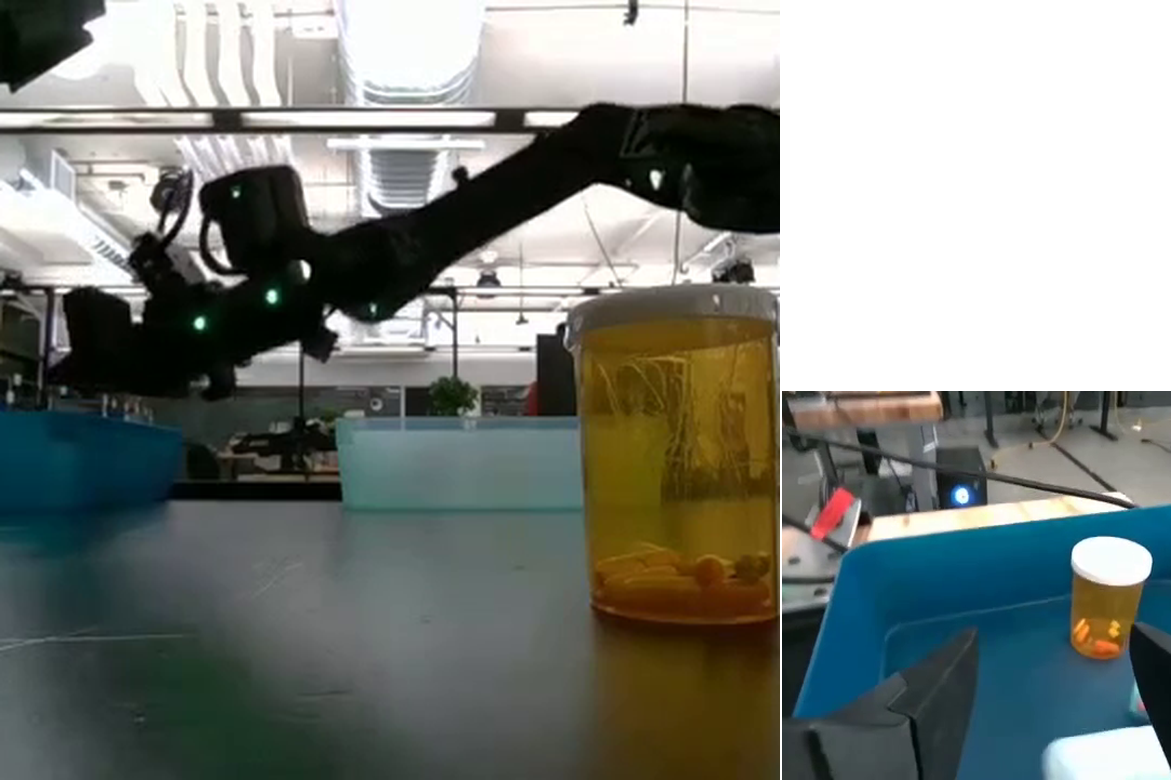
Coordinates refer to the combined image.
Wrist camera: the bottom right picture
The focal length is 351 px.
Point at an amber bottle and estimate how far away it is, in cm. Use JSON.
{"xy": [1108, 611], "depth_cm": 20.4}
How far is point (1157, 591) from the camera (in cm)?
28.1
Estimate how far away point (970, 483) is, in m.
1.696
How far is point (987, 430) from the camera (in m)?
4.019
